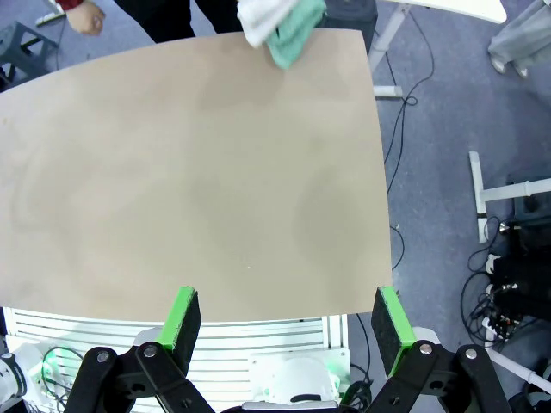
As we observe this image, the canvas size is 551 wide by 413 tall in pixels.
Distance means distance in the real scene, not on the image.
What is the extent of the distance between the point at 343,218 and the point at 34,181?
27.79 inches

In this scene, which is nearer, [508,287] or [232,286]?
[232,286]

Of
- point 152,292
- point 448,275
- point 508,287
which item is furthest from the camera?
point 448,275

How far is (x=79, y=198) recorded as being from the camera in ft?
1.90

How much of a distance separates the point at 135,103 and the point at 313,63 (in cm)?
38.5

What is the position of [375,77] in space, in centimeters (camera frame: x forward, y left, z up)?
(151.0, -52.9, 72.2)

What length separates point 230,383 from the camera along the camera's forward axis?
69.3 cm

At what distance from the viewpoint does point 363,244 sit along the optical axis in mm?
575

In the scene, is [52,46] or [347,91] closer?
[347,91]

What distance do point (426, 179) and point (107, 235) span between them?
145.2cm

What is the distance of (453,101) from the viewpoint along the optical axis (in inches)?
59.16

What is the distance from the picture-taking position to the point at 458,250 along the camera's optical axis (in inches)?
57.27

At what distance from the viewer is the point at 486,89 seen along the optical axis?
150.8cm

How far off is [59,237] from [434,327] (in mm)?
1659

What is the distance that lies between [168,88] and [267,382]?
0.70 meters

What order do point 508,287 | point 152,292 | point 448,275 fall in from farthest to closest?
point 448,275 → point 508,287 → point 152,292

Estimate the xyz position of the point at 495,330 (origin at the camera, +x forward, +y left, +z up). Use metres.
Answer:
(1.340, -1.209, -0.652)

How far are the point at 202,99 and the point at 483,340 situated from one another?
6.024 feet

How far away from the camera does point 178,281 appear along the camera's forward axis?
0.57 metres

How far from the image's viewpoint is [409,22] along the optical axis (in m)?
1.53

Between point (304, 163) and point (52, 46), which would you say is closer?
point (304, 163)

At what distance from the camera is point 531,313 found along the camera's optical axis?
104.0cm

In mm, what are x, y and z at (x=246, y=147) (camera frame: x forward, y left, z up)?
(585, 57, 124)
